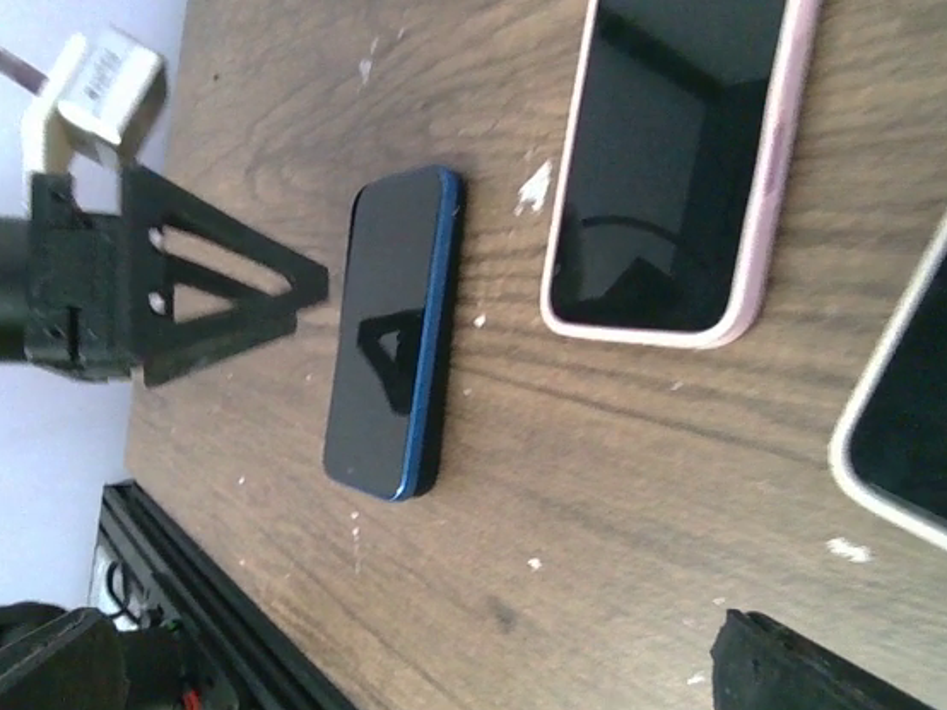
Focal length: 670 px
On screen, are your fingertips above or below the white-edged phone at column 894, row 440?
below

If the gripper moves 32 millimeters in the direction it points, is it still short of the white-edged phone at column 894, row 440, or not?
yes

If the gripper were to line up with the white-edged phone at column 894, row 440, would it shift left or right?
right

